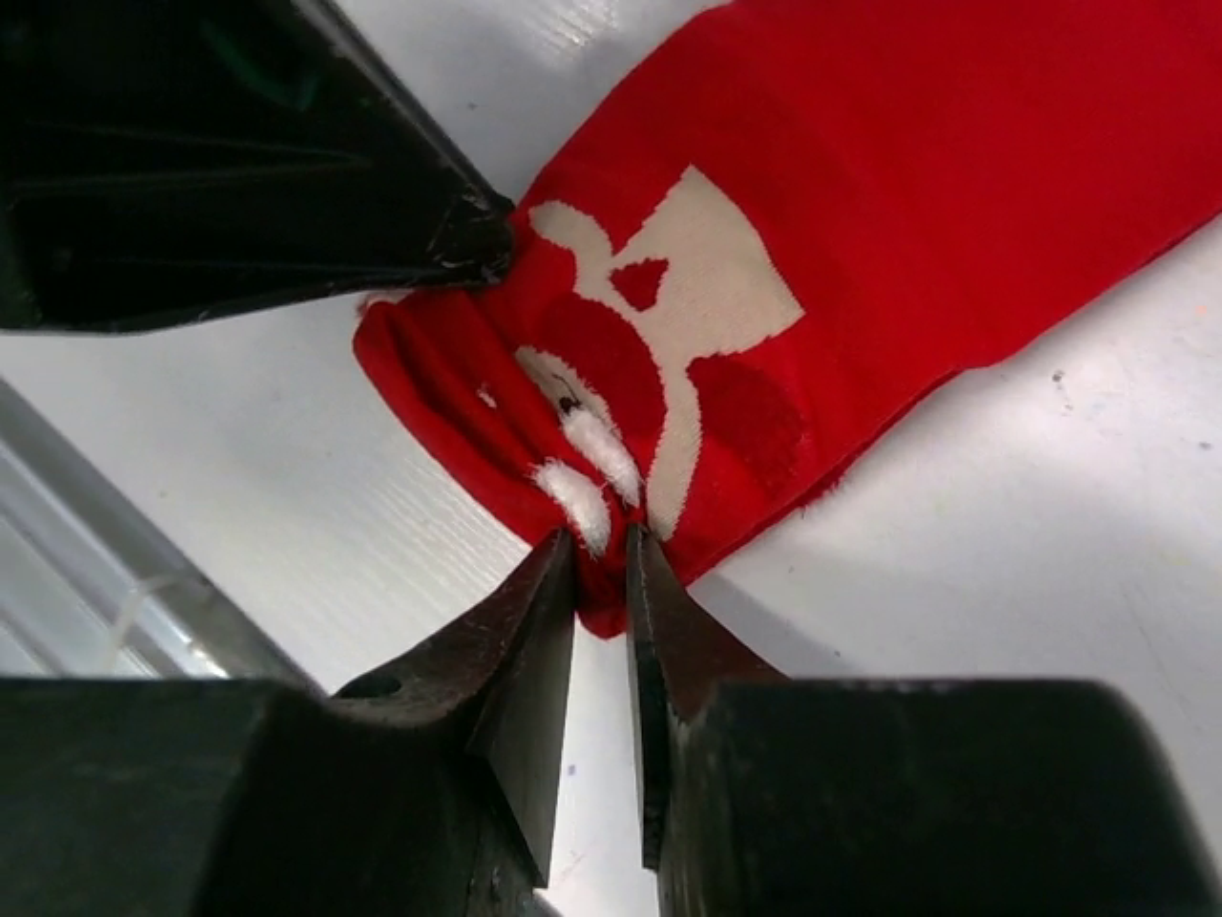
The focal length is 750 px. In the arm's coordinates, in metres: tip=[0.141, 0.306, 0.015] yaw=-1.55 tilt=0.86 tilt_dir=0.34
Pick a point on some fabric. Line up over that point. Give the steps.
Fabric: pixel (829, 205)
Going straight down, the gripper lands at: (600, 547)
Gap right in the picture ≈ 0.042 m
Gap up in the picture ≈ 0.062 m
Picture right, in the arm's axes = (cos(yaw), sin(yaw)) = (cos(-1.55), sin(-1.55)) = (0.021, -1.000)
Picture up, in the arm's axes = (-sin(yaw), cos(yaw)) = (1.000, 0.021)
Move = gap right × picture right + gap up × picture up = 0.042 × (0.021, -1.000) + 0.062 × (1.000, 0.021) = (0.063, -0.041) m
Goal = tip + move = (0.141, 0.306) + (0.063, -0.041) = (0.204, 0.265) m
Length of the move = √(0.063² + (-0.041)²) = 0.075 m
Lined up before the move (within 0.02 m)? 0.075 ≥ 0.02, so no
